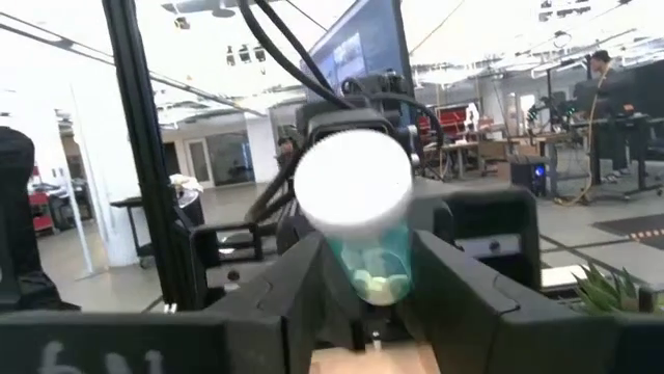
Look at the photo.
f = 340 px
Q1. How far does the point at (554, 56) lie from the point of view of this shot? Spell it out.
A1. four hundred fifty-six centimetres

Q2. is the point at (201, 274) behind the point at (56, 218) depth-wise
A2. no

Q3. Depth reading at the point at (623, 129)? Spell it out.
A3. four hundred six centimetres

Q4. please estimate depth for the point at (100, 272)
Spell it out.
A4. three hundred eighty-four centimetres

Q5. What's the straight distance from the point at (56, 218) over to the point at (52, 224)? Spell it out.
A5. ten centimetres

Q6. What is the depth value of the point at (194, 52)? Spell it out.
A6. four hundred fifty centimetres

